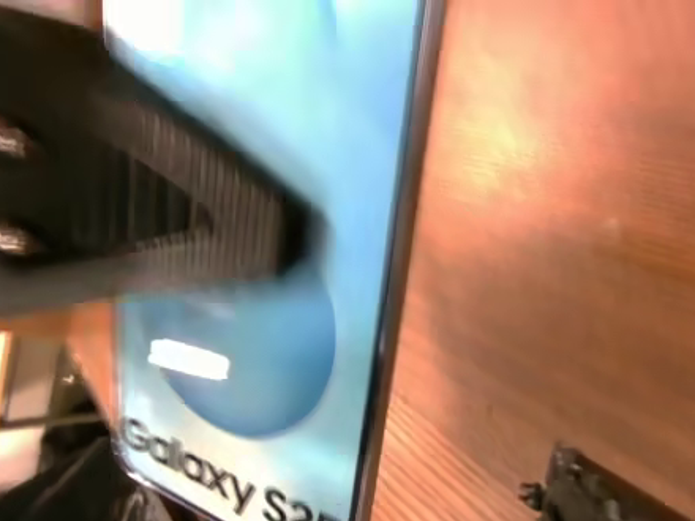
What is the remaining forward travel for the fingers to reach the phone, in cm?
1.4 cm.
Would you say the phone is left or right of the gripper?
Left.
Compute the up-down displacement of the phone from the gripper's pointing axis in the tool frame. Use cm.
Up: 1.5 cm.
